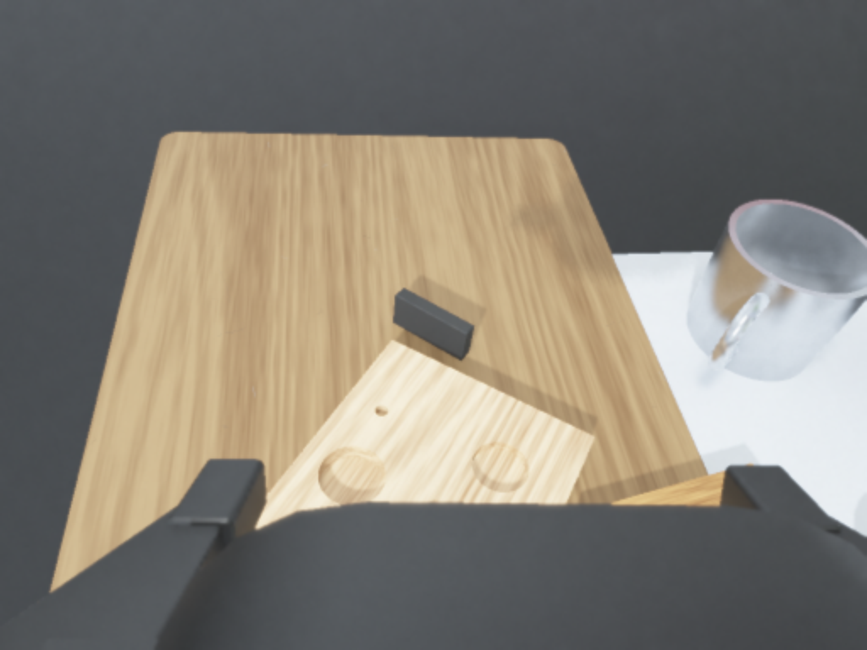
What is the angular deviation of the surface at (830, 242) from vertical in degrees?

~1°

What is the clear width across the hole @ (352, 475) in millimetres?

~37 mm

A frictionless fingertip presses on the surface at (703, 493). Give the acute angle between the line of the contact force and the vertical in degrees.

~0°

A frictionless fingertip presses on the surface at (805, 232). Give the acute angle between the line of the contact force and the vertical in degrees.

~89°

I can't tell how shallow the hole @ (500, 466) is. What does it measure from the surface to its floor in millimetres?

~7 mm

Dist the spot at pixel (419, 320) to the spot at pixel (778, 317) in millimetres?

~227 mm

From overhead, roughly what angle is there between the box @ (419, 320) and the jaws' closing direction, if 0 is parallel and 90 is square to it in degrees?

~33°

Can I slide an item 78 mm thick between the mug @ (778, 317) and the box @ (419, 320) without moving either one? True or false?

true

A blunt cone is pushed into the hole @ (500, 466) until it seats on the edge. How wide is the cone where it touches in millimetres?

~32 mm

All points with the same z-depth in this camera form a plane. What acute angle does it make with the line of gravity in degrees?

~47°

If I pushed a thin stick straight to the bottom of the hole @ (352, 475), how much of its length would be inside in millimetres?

~12 mm

